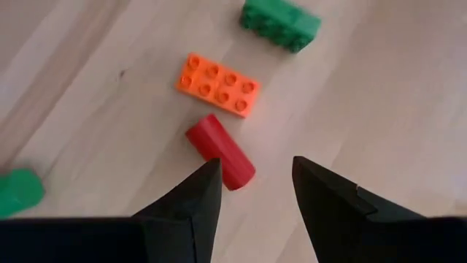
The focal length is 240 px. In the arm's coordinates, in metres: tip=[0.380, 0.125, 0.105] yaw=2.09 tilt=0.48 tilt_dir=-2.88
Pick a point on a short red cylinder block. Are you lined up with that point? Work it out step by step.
Short red cylinder block: pixel (218, 152)
Where the gripper would land: (233, 165)
Error right in the image: about -0.012 m
Error up in the image: about 0.011 m
Image right, in the arm's axes = (cos(yaw), sin(yaw)) = (cos(2.09), sin(2.09)) = (-0.496, 0.868)
Image up, in the arm's axes = (-sin(yaw), cos(yaw)) = (-0.868, -0.496)
Move = error right * image right + error up * image up = -0.012 * (-0.496, 0.868) + 0.011 * (-0.868, -0.496) = (-0.004, -0.016) m
Target = tip + move = (0.380, 0.125) + (-0.004, -0.016) = (0.376, 0.109) m
Length of the move = sqrt((-0.004)^2 + (-0.016)^2) = 0.016 m
Lined up (within 0.02 m)? 0.016 < 0.02, so yes
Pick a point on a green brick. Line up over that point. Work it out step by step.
Green brick: pixel (281, 23)
Where the gripper would land: (233, 165)
Error right in the image: about 0.036 m
Error up in the image: about 0.114 m
Image right, in the arm's axes = (cos(yaw), sin(yaw)) = (cos(2.09), sin(2.09)) = (-0.496, 0.868)
Image up, in the arm's axes = (-sin(yaw), cos(yaw)) = (-0.868, -0.496)
Move = error right * image right + error up * image up = 0.036 * (-0.496, 0.868) + 0.114 * (-0.868, -0.496) = (-0.117, -0.025) m
Target = tip + move = (0.380, 0.125) + (-0.117, -0.025) = (0.263, 0.100) m
Length of the move = sqrt((-0.117)^2 + (-0.025)^2) = 0.120 m
Lined up to begin with (within 0.02 m)? 0.120 >= 0.02, so no
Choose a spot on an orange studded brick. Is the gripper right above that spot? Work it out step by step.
Orange studded brick: pixel (218, 83)
Where the gripper would land: (233, 165)
Error right in the image: about -0.013 m
Error up in the image: about 0.066 m
Image right, in the arm's axes = (cos(yaw), sin(yaw)) = (cos(2.09), sin(2.09)) = (-0.496, 0.868)
Image up, in the arm's axes = (-sin(yaw), cos(yaw)) = (-0.868, -0.496)
Move = error right * image right + error up * image up = -0.013 * (-0.496, 0.868) + 0.066 * (-0.868, -0.496) = (-0.051, -0.044) m
Target = tip + move = (0.380, 0.125) + (-0.051, -0.044) = (0.329, 0.081) m
Length of the move = sqrt((-0.051)^2 + (-0.044)^2) = 0.067 m
Lined up (within 0.02 m)? 0.067 >= 0.02, so no
